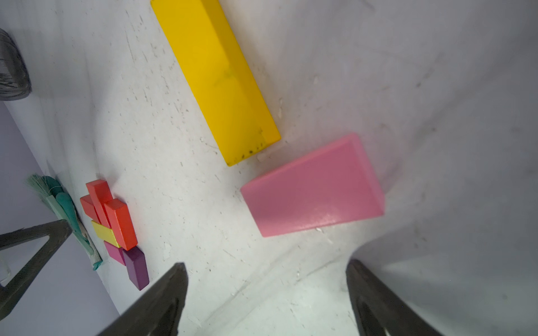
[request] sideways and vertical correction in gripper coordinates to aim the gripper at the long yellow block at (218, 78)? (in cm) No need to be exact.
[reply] left by 2 centimetres; up by 8 centimetres
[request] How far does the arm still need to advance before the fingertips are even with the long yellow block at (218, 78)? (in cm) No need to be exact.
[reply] 3 centimetres
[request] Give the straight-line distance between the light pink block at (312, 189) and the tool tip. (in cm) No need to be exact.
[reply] 5 centimetres
